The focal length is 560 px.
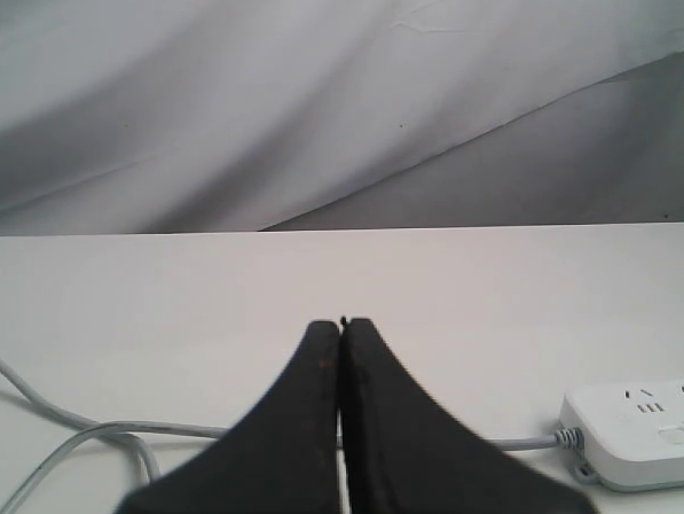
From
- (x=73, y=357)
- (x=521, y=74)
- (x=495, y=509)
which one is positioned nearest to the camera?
(x=495, y=509)

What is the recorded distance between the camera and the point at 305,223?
2.903 feet

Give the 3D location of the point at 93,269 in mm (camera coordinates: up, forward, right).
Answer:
(-13, 605, -266)

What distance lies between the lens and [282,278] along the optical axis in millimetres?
584

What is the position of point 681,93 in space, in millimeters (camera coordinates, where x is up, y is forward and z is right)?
(258, 894, 534)

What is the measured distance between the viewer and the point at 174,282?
1.891 ft

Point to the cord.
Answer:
(84, 426)

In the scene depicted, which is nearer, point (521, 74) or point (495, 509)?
point (495, 509)

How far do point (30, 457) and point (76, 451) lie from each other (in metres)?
0.03

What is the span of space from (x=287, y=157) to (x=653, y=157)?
604 mm

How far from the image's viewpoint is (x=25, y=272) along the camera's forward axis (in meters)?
0.60

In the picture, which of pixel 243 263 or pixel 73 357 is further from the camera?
pixel 243 263

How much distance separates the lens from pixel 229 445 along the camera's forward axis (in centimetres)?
7.1

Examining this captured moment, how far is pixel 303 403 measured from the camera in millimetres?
83

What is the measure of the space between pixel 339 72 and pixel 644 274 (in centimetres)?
47.0

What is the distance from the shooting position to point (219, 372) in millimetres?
448

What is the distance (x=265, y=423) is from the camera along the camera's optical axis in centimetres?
7.6

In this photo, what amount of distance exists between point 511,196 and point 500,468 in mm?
914
